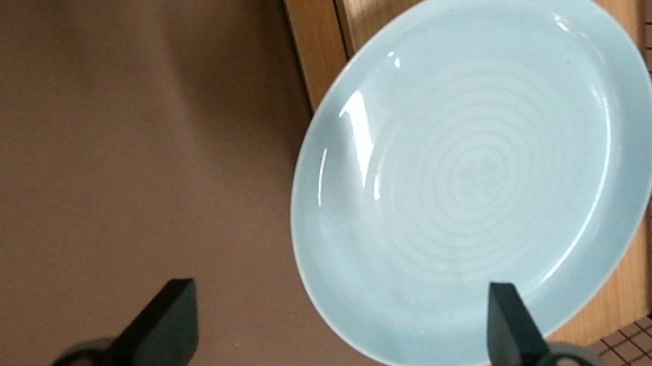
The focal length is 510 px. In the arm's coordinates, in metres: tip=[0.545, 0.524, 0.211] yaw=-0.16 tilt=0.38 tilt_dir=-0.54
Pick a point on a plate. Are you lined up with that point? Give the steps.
Plate: pixel (473, 173)
Spot straight below the gripper: (312, 231)
Gap right in the picture ≈ 0.077 m
Gap up in the picture ≈ 0.011 m
Picture right, in the arm's axes = (cos(yaw), sin(yaw)) = (cos(-0.16), sin(-0.16)) = (0.987, -0.159)
Picture up, in the arm's axes = (-sin(yaw), cos(yaw)) = (0.159, 0.987)
Move = gap right · picture right + gap up · picture up = 0.077 · (0.987, -0.159) + 0.011 · (0.159, 0.987) = (0.078, -0.001) m
Target = tip + move = (0.545, 0.524) + (0.078, -0.001) = (0.623, 0.523) m
Length of the move = √(0.078² + (-0.001)²) = 0.078 m
Lined up (within 0.02 m)? 0.078 ≥ 0.02, so no
